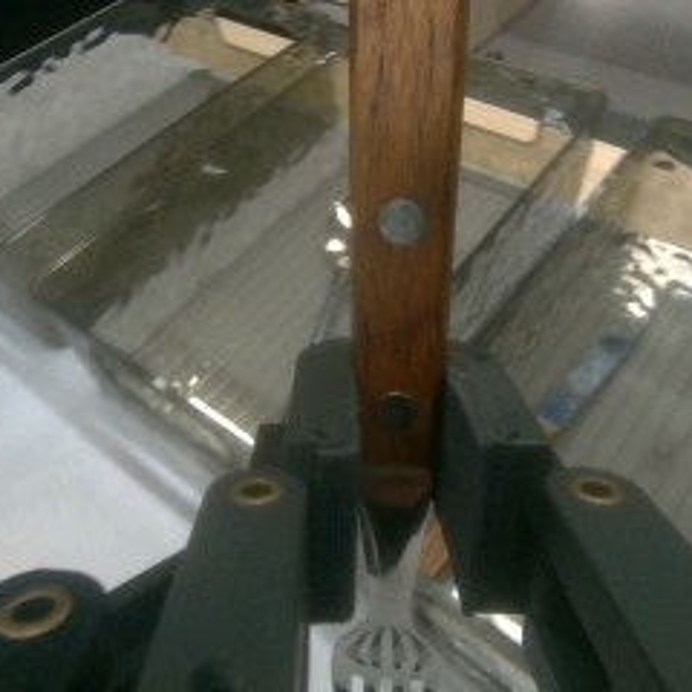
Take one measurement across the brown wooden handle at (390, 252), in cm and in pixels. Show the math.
True size ≈ 1.3 cm
Edges: (352, 251), (450, 254)
Apparent size = sqrt((450 - 352)^2 + (254 - 251)^2) = 98 px
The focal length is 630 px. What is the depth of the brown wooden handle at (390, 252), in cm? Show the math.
Depth = focal length * true size / apparent size = 630 * 1.3 / 98 = 8.4 cm
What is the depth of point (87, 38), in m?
0.436
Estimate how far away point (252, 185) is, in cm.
36.7
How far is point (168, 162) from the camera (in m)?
0.343
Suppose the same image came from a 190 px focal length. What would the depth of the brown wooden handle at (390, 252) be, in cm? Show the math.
Depth = focal length * true size / apparent size = 190 * 1.3 / 98 = 2.5 cm
